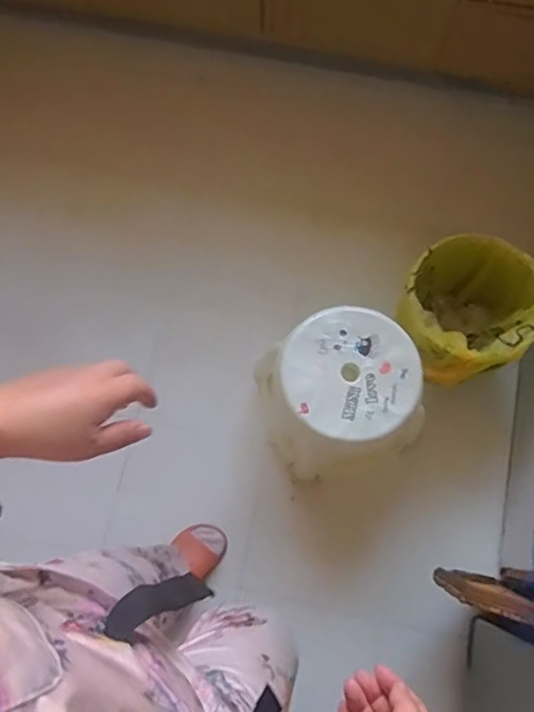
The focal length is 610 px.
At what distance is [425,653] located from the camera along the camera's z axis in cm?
118.0

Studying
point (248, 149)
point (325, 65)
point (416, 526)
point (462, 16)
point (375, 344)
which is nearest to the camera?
point (375, 344)

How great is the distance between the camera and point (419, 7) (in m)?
1.42

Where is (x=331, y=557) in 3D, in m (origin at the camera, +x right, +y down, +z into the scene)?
(0.136, 0.423, 1.273)

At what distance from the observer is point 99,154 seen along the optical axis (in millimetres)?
1817

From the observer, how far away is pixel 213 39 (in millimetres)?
1678

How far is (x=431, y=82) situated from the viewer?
1.60 metres

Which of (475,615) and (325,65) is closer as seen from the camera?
(475,615)

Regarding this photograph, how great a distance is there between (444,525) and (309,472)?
302 millimetres

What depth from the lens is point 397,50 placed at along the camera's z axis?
1.54 meters

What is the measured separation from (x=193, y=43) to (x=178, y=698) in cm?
168.6

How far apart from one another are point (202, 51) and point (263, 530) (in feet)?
4.29

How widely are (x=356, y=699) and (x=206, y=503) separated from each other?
0.86 metres

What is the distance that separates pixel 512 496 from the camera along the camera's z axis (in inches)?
50.16

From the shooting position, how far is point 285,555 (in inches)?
50.50

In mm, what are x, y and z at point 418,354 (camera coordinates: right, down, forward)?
(285, -3, 1144)

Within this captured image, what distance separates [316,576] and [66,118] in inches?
56.15

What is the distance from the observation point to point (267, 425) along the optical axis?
4.461 feet

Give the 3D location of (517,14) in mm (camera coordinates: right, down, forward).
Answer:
(575, -781, 1394)

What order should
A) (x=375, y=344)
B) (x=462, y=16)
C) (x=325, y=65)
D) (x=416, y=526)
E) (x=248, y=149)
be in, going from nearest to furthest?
(x=375, y=344)
(x=416, y=526)
(x=462, y=16)
(x=325, y=65)
(x=248, y=149)

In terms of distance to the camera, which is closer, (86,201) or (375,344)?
(375,344)

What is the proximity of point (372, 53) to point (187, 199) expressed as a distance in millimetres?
669

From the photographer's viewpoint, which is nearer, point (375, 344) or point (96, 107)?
point (375, 344)
